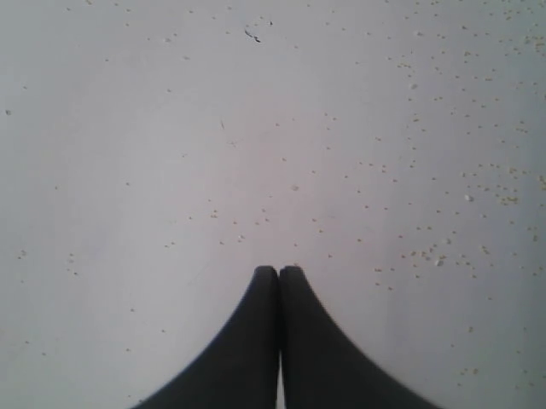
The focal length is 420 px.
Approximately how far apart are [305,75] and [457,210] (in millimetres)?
142

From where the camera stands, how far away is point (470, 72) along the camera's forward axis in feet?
0.98

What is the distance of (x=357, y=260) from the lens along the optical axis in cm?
29.0

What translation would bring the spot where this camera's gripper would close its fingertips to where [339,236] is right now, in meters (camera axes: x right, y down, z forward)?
(0.046, 0.004, 0.173)

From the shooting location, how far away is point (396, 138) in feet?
0.98

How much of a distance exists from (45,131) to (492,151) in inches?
12.65

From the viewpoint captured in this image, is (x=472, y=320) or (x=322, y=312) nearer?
(x=322, y=312)

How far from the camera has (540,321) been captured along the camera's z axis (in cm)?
27.8

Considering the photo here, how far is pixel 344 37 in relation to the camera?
0.31 meters

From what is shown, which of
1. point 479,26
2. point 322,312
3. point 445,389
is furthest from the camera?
point 479,26

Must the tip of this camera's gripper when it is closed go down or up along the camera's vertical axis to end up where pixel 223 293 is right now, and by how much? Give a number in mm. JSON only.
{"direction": "down", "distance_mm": 44}

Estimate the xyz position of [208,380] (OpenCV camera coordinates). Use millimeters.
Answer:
(-10, 30, 66)

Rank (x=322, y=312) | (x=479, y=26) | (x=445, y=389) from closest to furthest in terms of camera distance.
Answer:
(x=322, y=312) < (x=445, y=389) < (x=479, y=26)

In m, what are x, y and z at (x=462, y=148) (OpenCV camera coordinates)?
(0.133, -0.026, 0.293)

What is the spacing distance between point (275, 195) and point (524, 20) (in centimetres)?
21.6

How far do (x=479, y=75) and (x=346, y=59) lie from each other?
0.09m

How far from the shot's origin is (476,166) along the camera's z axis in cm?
29.2

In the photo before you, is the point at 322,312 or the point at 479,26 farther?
the point at 479,26

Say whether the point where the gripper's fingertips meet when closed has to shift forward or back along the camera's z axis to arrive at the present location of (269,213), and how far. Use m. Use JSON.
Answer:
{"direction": "forward", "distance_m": 0.178}

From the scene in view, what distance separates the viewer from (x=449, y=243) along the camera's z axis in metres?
0.29

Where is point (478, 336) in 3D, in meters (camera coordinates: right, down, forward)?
(0.136, 0.099, 0.279)

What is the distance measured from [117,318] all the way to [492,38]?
33.1cm

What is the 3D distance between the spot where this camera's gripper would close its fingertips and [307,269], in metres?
0.18

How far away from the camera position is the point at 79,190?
0.31m

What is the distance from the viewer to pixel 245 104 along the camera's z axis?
30.7cm

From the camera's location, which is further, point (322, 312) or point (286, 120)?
point (286, 120)

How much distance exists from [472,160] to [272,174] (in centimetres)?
13.8
